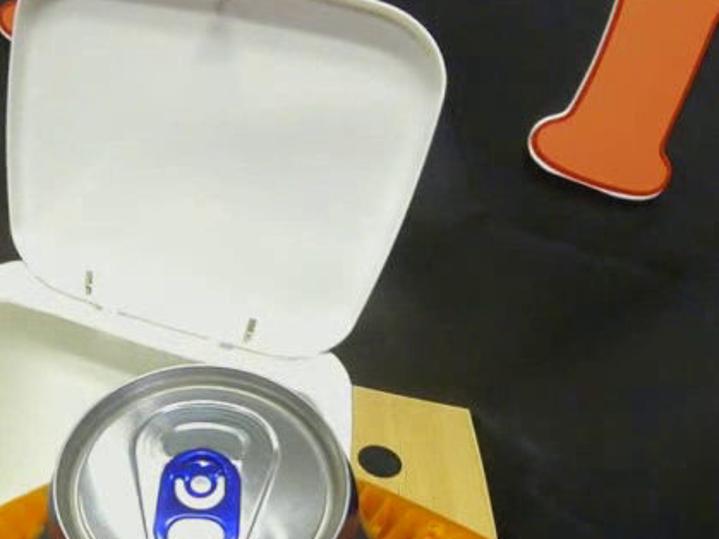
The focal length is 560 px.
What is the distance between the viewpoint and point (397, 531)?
4.65 inches

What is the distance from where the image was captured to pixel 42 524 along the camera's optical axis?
101 mm

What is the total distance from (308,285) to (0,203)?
490 mm

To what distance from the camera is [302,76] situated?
0.683 ft

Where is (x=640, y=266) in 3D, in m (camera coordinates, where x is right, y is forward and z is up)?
(0.308, 0.535, 0.000)

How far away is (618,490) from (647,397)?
0.475 ft

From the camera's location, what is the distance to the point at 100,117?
0.728 ft

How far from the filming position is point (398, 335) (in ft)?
2.04

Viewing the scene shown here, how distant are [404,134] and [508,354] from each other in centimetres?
47.3

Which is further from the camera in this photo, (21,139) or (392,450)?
(392,450)

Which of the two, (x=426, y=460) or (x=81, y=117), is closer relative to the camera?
(x=81, y=117)

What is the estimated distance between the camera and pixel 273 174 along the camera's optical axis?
0.765ft

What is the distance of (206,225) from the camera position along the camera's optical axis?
0.818 feet

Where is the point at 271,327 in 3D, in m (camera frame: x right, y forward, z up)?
(-0.043, 0.271, -0.033)

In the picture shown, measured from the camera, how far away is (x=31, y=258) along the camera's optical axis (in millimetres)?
263

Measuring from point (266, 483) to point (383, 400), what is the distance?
61.7cm

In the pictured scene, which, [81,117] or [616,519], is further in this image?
[616,519]
